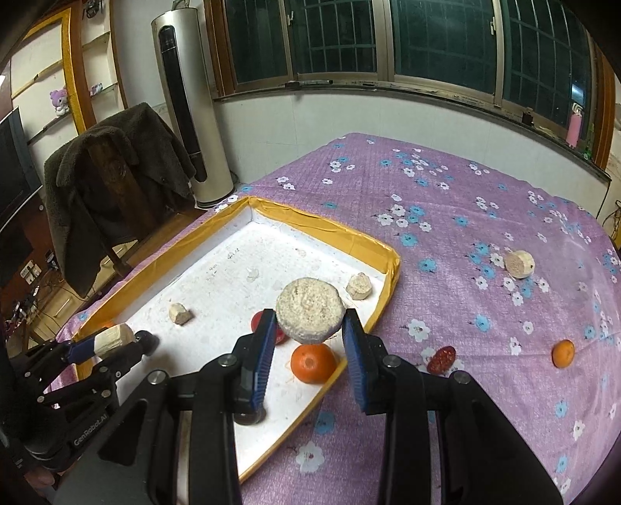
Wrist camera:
Q1. Output the position of the round pale chunk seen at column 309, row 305 relative to the camera: x, y, z in mm, axes x right, y down, z forward.
A1. (1, 23, 108)

